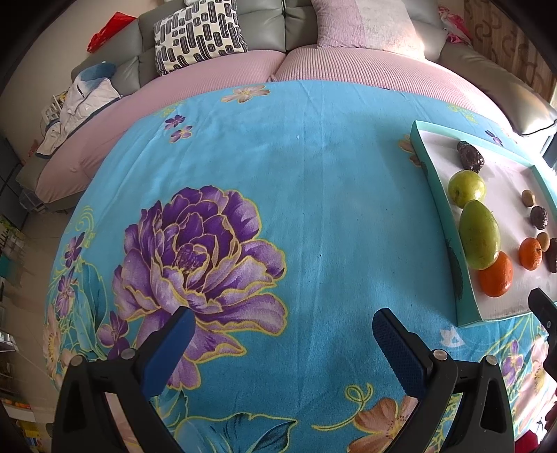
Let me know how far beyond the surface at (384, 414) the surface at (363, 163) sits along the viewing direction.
0.104 metres
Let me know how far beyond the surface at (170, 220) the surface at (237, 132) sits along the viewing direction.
0.061 metres
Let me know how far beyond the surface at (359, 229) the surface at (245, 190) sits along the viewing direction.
0.032 metres
